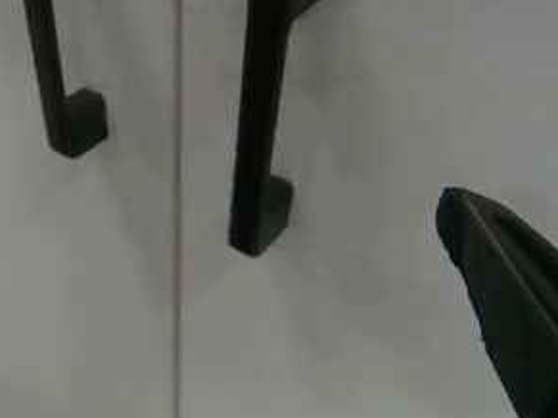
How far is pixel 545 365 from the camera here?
9.9 cm

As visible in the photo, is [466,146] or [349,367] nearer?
[466,146]

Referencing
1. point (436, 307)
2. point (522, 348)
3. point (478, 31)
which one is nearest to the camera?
point (522, 348)

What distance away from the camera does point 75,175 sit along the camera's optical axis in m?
0.28

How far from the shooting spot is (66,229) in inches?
12.26

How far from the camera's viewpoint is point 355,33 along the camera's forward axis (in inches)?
7.20

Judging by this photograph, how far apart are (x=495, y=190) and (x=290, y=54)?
0.07m

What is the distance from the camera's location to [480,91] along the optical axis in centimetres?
17.7

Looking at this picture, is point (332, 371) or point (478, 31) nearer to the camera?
point (478, 31)

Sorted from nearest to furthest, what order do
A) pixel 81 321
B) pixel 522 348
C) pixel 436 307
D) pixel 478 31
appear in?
pixel 522 348 → pixel 478 31 → pixel 436 307 → pixel 81 321

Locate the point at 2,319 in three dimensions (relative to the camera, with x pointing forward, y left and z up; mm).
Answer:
(419, 196, -78)

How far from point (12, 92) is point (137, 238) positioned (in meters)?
0.09

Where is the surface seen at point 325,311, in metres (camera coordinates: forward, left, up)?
(0.255, -0.016, -0.040)

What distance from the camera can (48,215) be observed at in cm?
31.3

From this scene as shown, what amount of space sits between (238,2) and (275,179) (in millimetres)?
61

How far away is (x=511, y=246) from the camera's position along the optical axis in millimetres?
115

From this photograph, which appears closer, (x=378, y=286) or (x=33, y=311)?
(x=378, y=286)

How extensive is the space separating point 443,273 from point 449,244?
83 millimetres

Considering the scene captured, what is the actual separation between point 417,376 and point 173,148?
5.00 inches

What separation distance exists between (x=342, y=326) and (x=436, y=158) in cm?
8.9

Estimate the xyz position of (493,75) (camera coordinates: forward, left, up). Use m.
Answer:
(0.173, -0.053, 0.034)

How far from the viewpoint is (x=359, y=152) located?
0.20 m

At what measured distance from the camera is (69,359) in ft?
1.30
